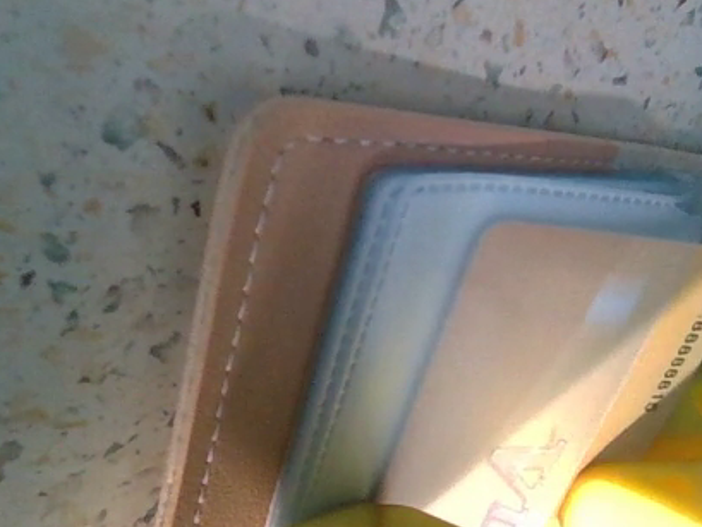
the point at 584,84 distance from viewpoint = 3 inches
viewer distance to the point at 608,423 = 4 inches
estimated 3D distance, the point at 608,423 to the point at 187,500 = 3 inches
